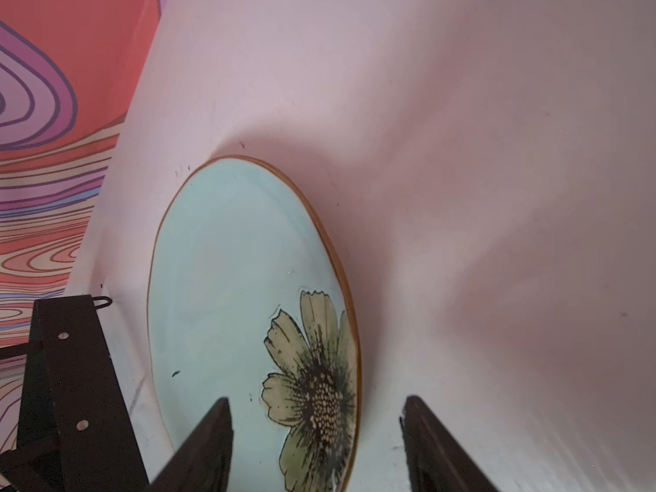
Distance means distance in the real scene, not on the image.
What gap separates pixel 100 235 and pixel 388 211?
0.413m

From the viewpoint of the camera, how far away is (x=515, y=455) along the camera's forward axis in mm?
104

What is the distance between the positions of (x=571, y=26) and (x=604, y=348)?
0.091 m

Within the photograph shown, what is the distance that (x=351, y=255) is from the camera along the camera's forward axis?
141 mm

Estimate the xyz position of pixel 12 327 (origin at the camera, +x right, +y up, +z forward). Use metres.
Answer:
(-0.678, -0.163, 0.594)

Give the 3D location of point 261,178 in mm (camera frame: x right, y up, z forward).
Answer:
(-37, 35, 162)

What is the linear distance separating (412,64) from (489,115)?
0.126 ft

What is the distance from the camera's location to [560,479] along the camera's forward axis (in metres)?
0.097

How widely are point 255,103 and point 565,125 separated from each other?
154 mm

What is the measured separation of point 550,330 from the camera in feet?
0.321

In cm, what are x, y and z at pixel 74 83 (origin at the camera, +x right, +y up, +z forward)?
(-27.6, 16.6, 30.5)

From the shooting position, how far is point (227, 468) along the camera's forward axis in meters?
0.085

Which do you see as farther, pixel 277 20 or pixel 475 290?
pixel 277 20

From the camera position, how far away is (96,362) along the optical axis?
0.926 feet

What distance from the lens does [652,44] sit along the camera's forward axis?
0.084m

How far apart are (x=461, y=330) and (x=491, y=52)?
0.308 ft

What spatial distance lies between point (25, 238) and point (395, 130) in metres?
0.587

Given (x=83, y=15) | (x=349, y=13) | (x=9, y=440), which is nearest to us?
(x=349, y=13)

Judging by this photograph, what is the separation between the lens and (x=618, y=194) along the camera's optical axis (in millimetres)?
88

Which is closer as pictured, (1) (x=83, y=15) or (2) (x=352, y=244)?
(2) (x=352, y=244)

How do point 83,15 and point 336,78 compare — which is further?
point 83,15

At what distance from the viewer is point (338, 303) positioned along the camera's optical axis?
0.134 meters

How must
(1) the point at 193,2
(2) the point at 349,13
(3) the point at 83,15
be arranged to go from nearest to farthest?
1. (2) the point at 349,13
2. (1) the point at 193,2
3. (3) the point at 83,15
